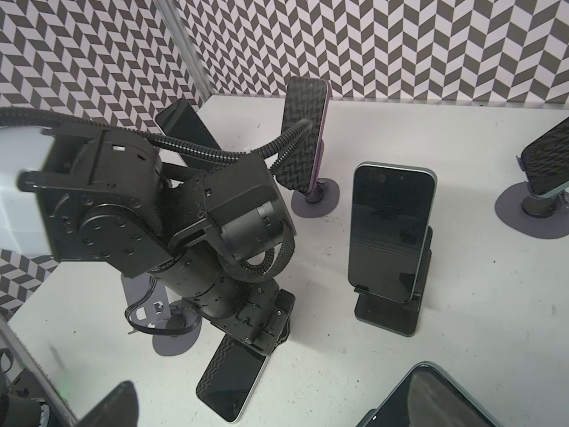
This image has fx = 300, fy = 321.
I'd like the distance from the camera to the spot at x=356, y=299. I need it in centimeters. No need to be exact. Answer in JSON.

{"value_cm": 39}

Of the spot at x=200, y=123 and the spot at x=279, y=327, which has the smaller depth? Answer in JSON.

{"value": "spot at x=279, y=327"}

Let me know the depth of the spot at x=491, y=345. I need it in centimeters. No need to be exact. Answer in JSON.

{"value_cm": 32}

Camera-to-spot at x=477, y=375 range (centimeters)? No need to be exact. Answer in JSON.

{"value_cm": 31}

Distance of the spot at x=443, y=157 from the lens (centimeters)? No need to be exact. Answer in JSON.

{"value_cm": 49}

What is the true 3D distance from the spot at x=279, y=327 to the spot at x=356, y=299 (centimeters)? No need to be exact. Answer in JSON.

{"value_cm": 13}

